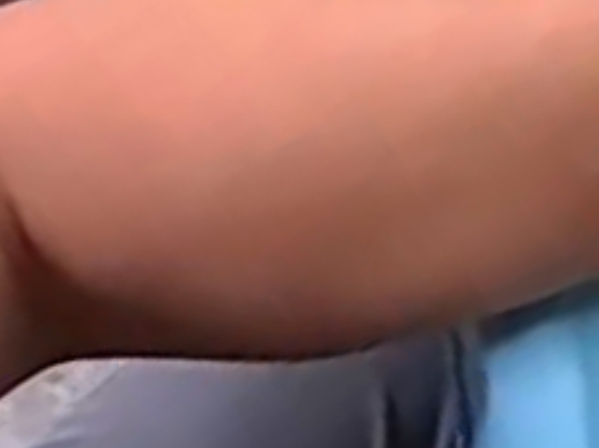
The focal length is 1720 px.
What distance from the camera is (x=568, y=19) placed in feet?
1.228

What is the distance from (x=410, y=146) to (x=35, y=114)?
0.084 metres

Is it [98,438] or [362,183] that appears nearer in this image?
[362,183]

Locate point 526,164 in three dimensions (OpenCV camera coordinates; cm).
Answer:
(5.1, -1.3, 38.3)

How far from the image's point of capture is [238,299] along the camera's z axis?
402mm

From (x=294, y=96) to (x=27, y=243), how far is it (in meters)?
0.069

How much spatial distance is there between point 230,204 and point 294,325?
1.45 inches

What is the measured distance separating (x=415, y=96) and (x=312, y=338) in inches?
2.67

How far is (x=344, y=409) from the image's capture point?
708 millimetres

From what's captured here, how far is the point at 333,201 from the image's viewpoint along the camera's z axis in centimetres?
39.0

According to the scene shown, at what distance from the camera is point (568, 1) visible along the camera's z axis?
0.376 meters

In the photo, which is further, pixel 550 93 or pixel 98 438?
pixel 98 438

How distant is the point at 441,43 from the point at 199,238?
70 millimetres

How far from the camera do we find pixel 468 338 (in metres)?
0.433

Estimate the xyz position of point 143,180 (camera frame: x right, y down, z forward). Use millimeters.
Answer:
(-34, -10, 391)

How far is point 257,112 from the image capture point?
1.277 feet

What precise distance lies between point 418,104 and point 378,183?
0.020 meters

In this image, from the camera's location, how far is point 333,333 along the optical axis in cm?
41.2

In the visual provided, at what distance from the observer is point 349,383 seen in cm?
70.9

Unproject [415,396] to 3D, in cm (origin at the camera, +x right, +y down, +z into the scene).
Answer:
(4.7, 7.1, 70.3)
